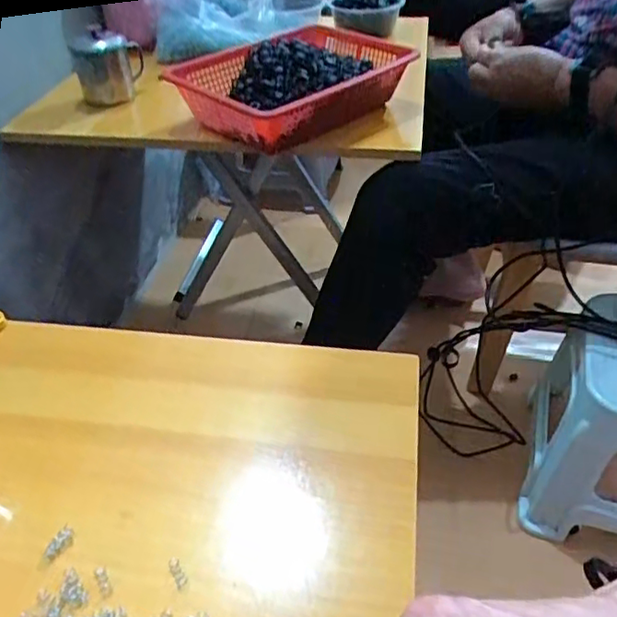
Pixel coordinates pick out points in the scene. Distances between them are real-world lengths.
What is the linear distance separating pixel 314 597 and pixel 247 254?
102.9cm

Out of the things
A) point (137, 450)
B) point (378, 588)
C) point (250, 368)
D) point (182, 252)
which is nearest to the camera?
point (378, 588)

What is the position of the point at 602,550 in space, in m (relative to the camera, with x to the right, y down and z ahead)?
(0.418, 0.343, 0.847)

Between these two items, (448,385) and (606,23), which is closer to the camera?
(606,23)

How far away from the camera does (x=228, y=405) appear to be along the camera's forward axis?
1.494 ft

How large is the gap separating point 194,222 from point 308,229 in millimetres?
327

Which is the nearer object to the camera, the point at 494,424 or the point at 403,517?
the point at 403,517

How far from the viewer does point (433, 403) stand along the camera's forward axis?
41.74 inches

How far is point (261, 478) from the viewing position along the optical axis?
0.406 meters

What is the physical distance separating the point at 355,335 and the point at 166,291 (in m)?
0.462

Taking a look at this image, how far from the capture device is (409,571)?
352 mm

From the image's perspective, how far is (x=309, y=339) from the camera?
132.4 centimetres

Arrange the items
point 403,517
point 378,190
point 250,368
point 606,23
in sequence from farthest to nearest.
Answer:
point 378,190 > point 606,23 > point 250,368 > point 403,517

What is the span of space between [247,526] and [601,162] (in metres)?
0.663

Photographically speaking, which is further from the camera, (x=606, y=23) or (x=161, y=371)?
(x=606, y=23)

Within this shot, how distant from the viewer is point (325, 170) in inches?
52.81

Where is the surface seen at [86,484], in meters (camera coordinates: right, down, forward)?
(-0.151, 0.120, 0.406)

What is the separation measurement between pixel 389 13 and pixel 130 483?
109.0 centimetres

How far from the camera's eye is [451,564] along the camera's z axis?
906mm

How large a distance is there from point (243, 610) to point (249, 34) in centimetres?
102.1

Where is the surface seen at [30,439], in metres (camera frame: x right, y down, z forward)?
(-0.204, 0.096, 0.437)

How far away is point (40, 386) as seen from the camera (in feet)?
1.569

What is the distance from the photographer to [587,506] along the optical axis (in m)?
0.823
